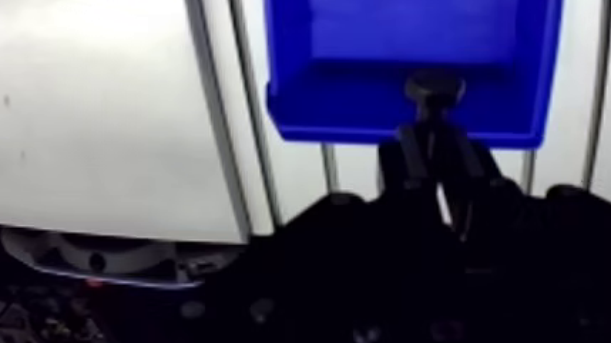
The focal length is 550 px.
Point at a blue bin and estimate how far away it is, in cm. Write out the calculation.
Position in the image: (385, 12)
Edge pixels: (267, 40), (556, 49)
Size in the image = √((556 − 267)² + (49 − 40)²) = 289 px
Real size ≈ 17.0 cm
Depth = focal length × real size ÷ size in the image = 550 × 17.0 ÷ 289 = 32.4 cm
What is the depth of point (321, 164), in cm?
41.1
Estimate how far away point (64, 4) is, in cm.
36.2
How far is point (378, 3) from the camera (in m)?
0.349
